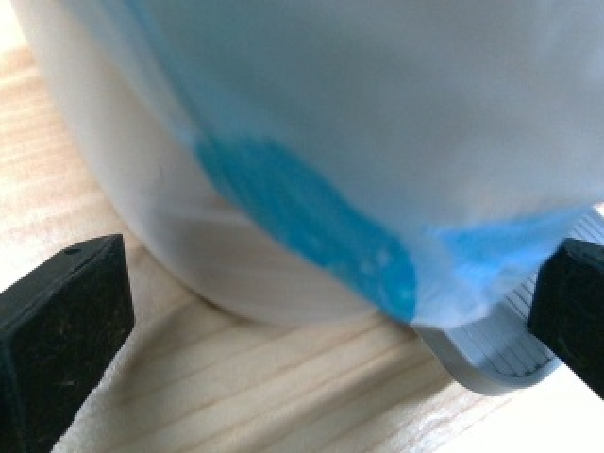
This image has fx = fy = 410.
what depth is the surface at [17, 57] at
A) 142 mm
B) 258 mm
A
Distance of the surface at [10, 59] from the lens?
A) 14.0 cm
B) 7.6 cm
A
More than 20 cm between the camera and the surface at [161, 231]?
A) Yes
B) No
B
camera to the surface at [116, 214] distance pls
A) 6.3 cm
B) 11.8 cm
B
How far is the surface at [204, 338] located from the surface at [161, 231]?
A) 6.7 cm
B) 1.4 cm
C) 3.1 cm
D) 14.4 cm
C
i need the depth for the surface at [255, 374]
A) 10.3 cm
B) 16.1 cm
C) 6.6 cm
A
